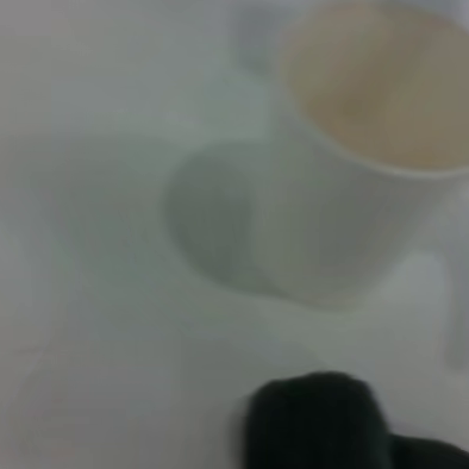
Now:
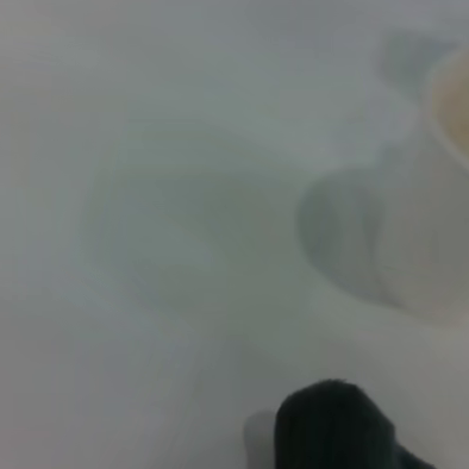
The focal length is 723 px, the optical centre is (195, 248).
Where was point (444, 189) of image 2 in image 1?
[302, 165]
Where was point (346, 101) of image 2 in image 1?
[209, 66]
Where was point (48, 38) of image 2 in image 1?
out of view
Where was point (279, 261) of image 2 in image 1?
[144, 254]
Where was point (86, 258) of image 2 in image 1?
out of view
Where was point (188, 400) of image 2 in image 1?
[46, 431]
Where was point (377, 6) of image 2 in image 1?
out of view
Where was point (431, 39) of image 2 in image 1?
out of view
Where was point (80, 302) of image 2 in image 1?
out of view
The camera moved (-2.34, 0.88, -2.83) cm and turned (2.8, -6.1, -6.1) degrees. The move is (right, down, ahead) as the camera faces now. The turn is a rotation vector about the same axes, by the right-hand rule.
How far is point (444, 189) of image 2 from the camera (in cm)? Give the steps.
Match in image 1: (302, 165)
Lens distortion: small
Corrected for the turn = (302, 165) rotated by (-2.8, 6.1, 6.1) degrees = (388, 215)
Shift in x = 388 - 444 = -56 px
Pixels from centre = 388 - 195 = 193 px
Depth = (focal length * move right - pixels from centre * move ahead) / shift = (723 * (-2.34) - 193 * (-2.83)) / (-56) = (-1691.82 - (-546.19)) / (-56) = -1145.63 / (-56) = 20.5 cm
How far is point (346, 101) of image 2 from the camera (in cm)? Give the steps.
Match in image 1: (209, 66)
Lens distortion: small
Corrected for the turn = (209, 66) rotated by (-2.8, 6.1, 6.1) degrees = (303, 108)
Shift in x = 303 - 346 = -43 px
Pixels from centre = 303 - 195 = 108 px
Depth = (focal length * move right - pixels from centre * move ahead) / shift = (723 * (-2.34) - 108 * (-2.83)) / (-43) = (-1691.82 - (-305.64)) / (-43) = -1386.18 / (-43) = 32.2 cm
